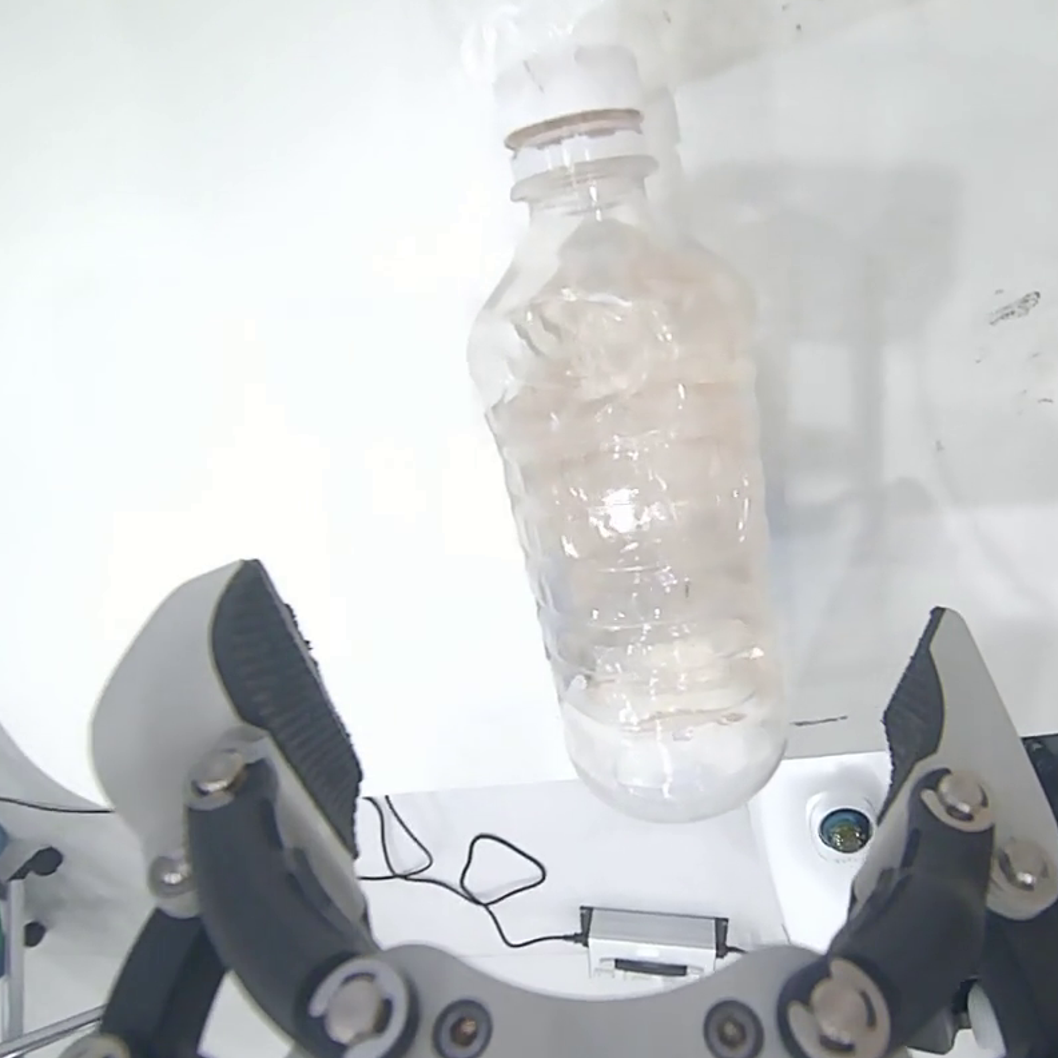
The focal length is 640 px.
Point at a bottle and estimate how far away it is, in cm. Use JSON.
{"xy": [631, 469], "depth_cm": 14.2}
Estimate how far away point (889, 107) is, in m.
0.144
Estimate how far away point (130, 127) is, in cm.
16.5
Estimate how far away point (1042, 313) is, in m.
0.159
